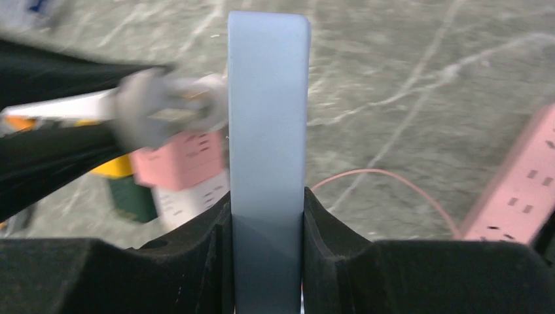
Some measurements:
Question: Quick one, camera's view: which side of the pink cube @ (174,167) is farther from the gripper, left or right?
Answer: left

Question: Drag the white power strip @ (182,210) horizontally toward the nearest side edge of the frame. Which of its sides is at the front, left or right?
Answer: left

